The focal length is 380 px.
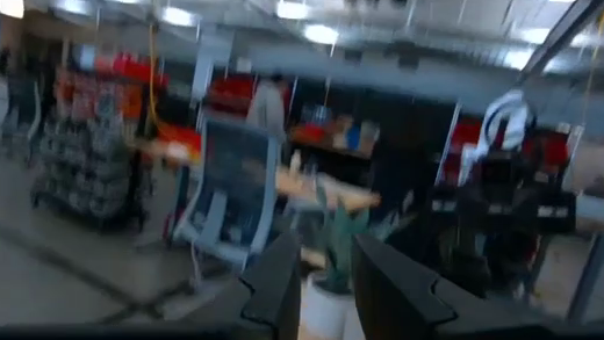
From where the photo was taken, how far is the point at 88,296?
6.983 feet

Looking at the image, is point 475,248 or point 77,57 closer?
point 475,248

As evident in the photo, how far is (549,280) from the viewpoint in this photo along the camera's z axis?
140.06 inches

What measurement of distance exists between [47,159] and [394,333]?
393.9cm

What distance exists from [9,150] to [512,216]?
595.6 cm

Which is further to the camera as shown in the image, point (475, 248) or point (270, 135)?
point (270, 135)

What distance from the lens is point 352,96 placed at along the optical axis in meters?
5.033

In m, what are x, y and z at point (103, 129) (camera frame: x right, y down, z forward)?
(-1.590, -0.326, 2.976)

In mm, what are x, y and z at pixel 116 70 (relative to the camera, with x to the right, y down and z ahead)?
(-1458, -785, 2938)

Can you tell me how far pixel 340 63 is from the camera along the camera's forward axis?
16.629 ft

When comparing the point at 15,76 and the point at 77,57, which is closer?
the point at 77,57

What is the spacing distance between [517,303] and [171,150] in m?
2.741

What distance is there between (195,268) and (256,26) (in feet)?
12.328

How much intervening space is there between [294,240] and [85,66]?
11.735 feet

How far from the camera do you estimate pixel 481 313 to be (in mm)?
61

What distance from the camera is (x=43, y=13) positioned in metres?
5.160

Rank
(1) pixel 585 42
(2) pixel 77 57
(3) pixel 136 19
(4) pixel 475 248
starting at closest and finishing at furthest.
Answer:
(4) pixel 475 248
(2) pixel 77 57
(1) pixel 585 42
(3) pixel 136 19

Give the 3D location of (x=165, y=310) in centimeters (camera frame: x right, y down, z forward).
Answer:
(-81.4, 83.7, 217.8)

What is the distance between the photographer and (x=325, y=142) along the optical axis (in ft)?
16.697

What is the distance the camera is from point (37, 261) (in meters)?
2.370

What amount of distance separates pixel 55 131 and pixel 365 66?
3.608 meters

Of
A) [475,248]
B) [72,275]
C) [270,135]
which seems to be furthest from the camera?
[72,275]

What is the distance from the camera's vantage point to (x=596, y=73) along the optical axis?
4.384m
